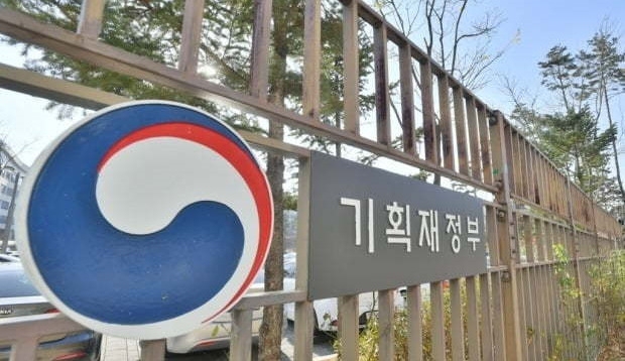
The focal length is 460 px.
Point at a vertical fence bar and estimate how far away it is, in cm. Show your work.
Position in the image: (381, 84)
Edges: (379, 24), (384, 143)
Size in the image = √((384 − 379)² + (143 − 24)²) = 119 px
True size ≈ 48.0 cm
Depth = focal length × true size ÷ size in the image = 460 × 48.0 ÷ 119 = 185.5 cm
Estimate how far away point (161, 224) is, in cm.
107.2
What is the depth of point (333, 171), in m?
1.537
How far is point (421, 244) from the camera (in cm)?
195.3
